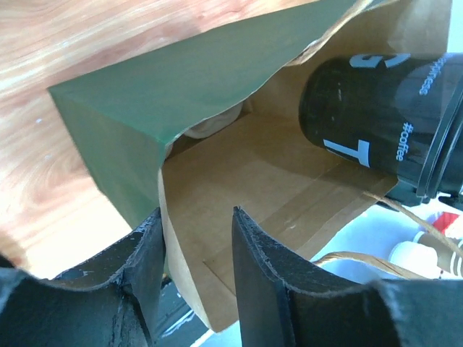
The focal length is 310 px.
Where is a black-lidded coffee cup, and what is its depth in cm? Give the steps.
Pixel: (400, 111)
Edges: (398, 54), (410, 185)
Size in pixels = √((410 - 398)² + (185 - 54)²) = 132 px
True size ≈ 8.0 cm
Distance = focal length · true size / size in pixels = 310 · 8.0 / 132 = 18.8 cm
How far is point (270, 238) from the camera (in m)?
0.103
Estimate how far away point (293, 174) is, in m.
0.254
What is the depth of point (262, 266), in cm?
8.1
